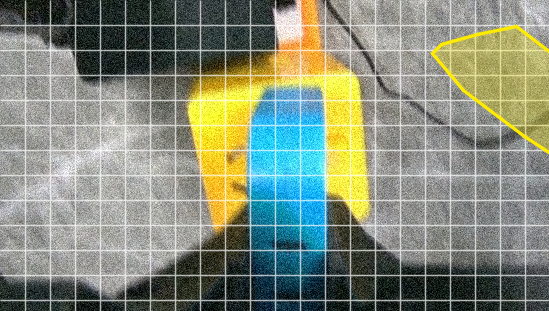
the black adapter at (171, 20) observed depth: 16 centimeters
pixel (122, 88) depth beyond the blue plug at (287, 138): 14 centimeters
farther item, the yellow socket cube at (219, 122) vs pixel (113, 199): pixel (113, 199)
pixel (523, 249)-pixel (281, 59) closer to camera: pixel (281, 59)
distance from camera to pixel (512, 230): 30 centimeters
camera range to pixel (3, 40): 23 centimeters
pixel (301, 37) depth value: 21 centimeters
